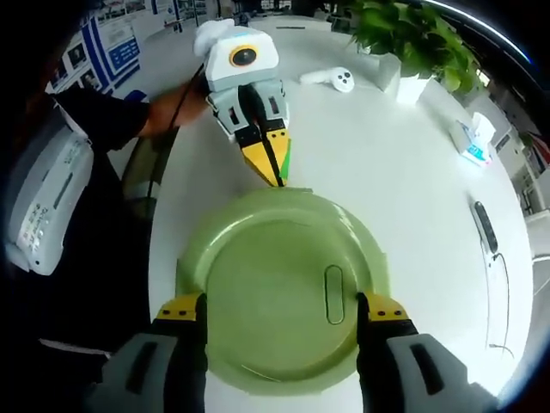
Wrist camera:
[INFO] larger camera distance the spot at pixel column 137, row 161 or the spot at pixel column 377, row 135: The spot at pixel column 137, row 161.
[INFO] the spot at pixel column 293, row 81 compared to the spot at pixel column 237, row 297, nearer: The spot at pixel column 237, row 297.
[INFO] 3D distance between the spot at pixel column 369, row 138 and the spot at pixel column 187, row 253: 12.7 inches.
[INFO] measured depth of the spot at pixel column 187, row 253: 4.9 inches.
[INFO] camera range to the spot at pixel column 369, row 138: 11.1 inches.
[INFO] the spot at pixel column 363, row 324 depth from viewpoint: 3.0 inches.
